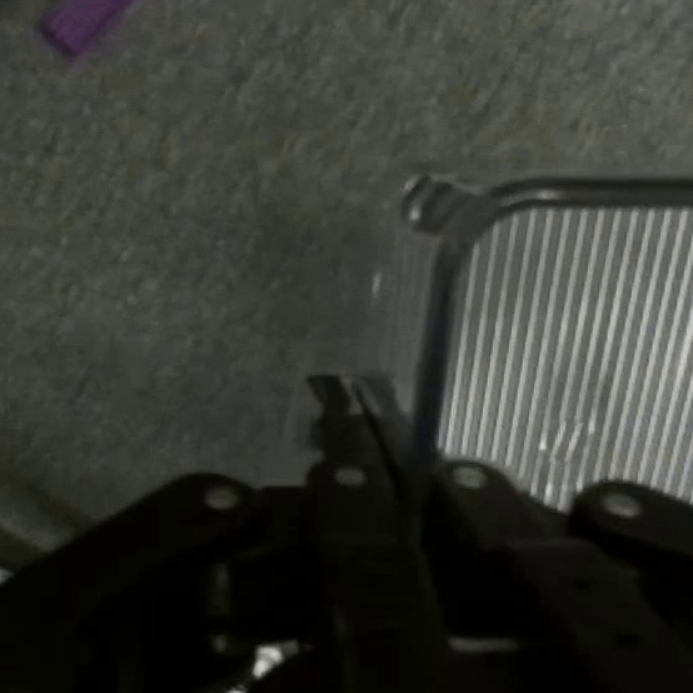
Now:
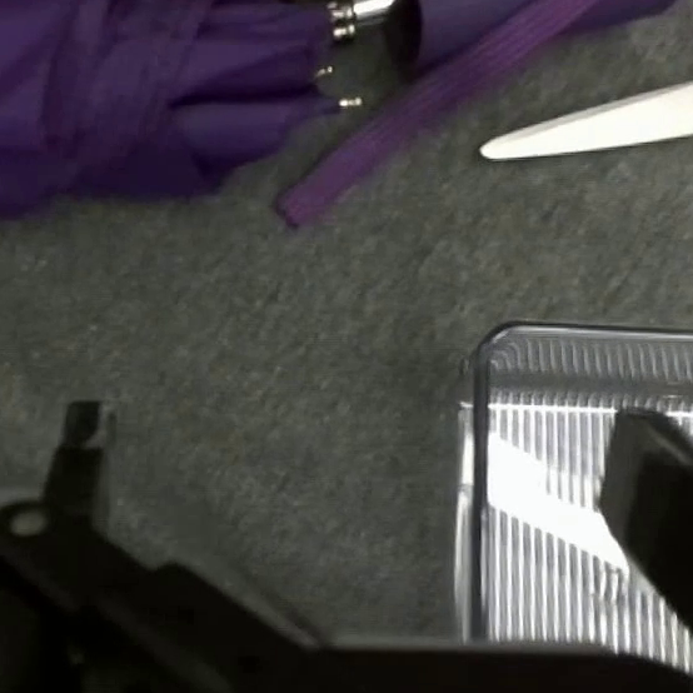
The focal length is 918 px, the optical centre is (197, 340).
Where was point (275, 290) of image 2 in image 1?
[52, 140]
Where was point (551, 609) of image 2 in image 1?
hidden
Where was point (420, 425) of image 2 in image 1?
[248, 299]
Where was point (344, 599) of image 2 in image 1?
hidden
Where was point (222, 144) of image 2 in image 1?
out of view
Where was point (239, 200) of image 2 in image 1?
out of view
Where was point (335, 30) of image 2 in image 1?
out of view
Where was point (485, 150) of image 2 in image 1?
out of view
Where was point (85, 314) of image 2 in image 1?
out of view
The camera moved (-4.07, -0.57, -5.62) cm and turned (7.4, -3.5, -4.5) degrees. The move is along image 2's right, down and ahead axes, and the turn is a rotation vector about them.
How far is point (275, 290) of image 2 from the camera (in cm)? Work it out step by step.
Match in image 1: (52, 140)
Lens distortion: small
Corrected for the turn = (52, 140) rotated by (-7.4, 3.5, 4.5) degrees = (122, 254)
Parallax in x = 122 − 275 = -153 px
Pixels from centre = 122 − 197 = -75 px
Depth = (focal length × move right − pixels from centre × move ahead) / parallax = (918 × (-4.07) − (-75) × (-5.62)) / (-153) = (-3736.26 − 421.5) / (-153) = -4157.76 / (-153) = 27.2 cm
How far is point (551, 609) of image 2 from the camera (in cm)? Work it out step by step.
Match in image 1: hidden, so can't triangulate
Depth by eye ≈ 26.9 cm
